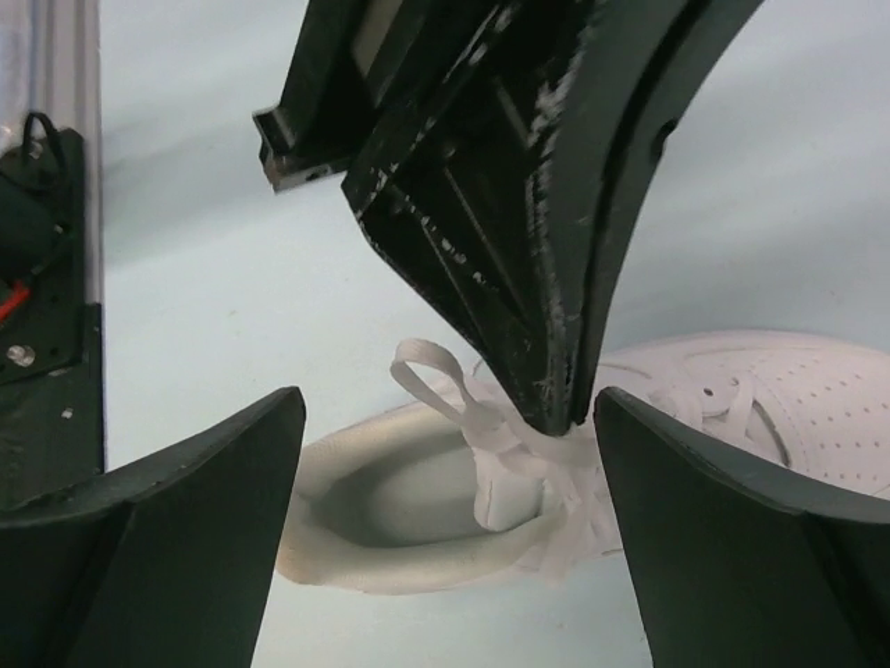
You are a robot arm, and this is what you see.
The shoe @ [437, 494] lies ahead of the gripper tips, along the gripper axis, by 0.025 metres.
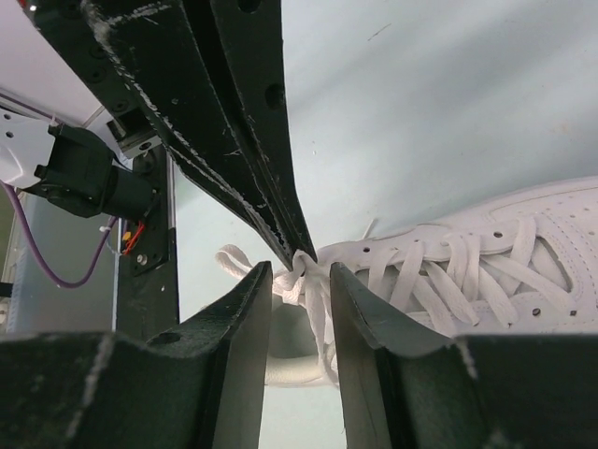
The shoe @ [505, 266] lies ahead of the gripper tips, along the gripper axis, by 0.010 metres.
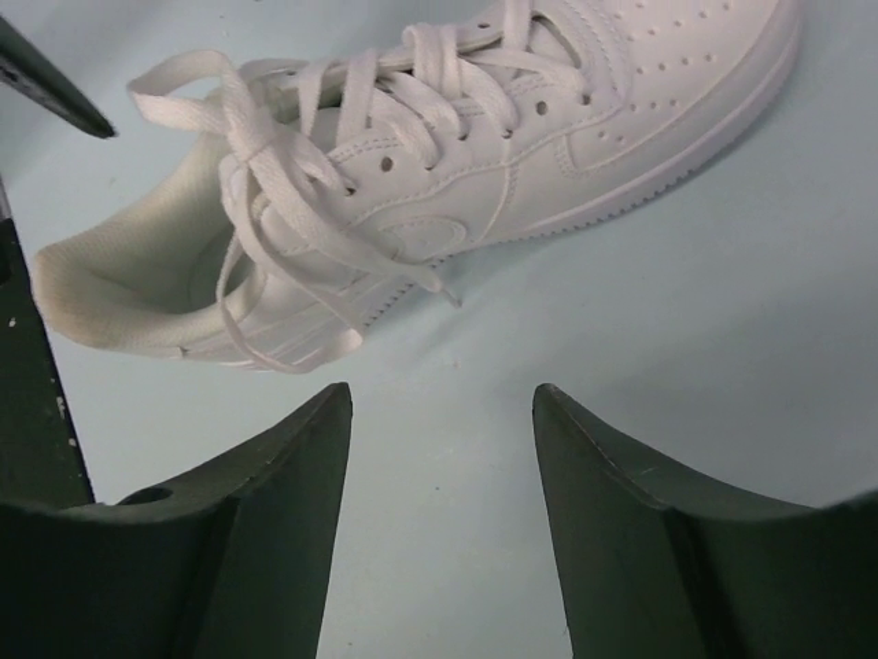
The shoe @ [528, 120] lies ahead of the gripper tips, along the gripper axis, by 0.072 metres.
